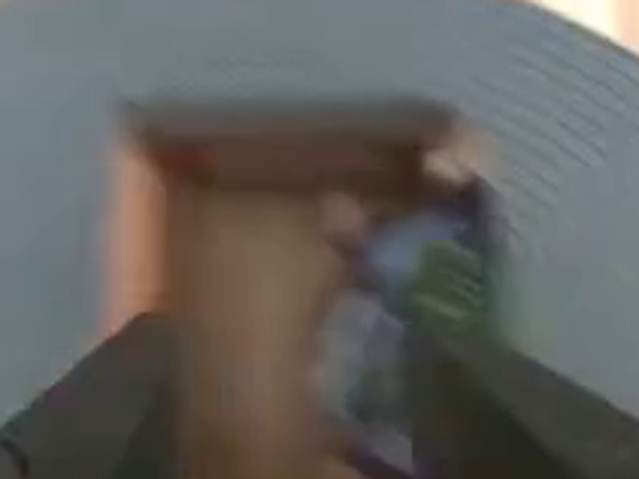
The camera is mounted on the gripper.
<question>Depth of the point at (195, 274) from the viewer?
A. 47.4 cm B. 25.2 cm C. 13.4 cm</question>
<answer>B. 25.2 cm</answer>
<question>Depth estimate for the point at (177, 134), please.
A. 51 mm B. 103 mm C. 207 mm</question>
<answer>C. 207 mm</answer>
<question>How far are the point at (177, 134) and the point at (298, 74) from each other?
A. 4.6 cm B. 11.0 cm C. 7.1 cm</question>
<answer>C. 7.1 cm</answer>
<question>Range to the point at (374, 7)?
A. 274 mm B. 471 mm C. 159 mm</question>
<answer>A. 274 mm</answer>
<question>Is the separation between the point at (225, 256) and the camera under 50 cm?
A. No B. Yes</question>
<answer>B. Yes</answer>
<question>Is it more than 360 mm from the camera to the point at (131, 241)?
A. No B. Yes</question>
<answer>A. No</answer>
